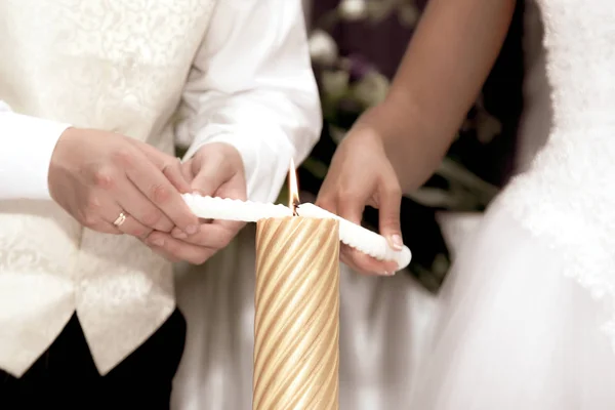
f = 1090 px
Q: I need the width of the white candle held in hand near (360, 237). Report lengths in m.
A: 0.020 m or so.
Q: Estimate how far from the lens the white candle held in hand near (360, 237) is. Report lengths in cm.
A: I'd estimate 99.0 cm.
